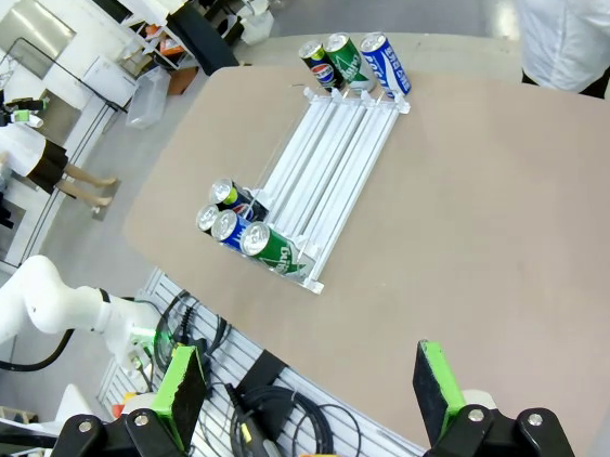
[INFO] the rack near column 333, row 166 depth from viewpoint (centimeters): 72.4
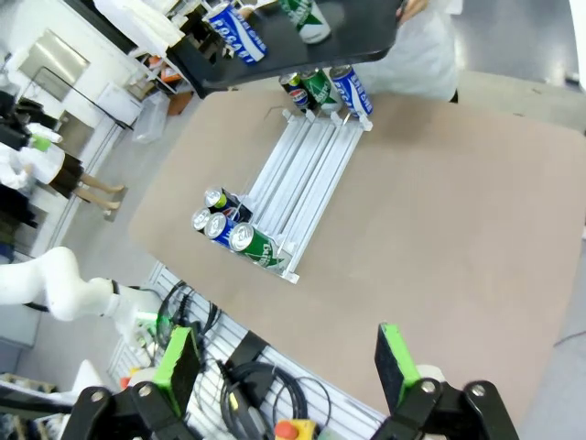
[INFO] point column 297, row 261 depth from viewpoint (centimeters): 64.7
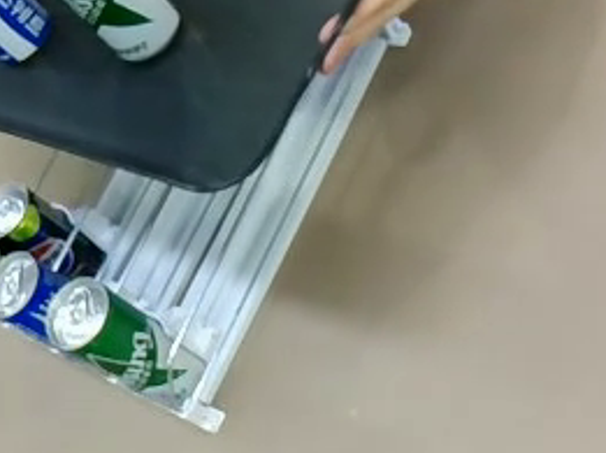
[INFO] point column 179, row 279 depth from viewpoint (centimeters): 69.8
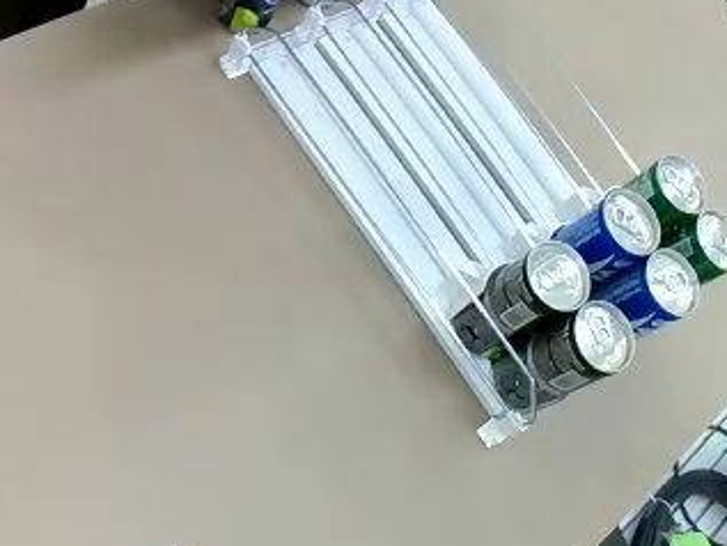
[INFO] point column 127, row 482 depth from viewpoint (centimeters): 52.1
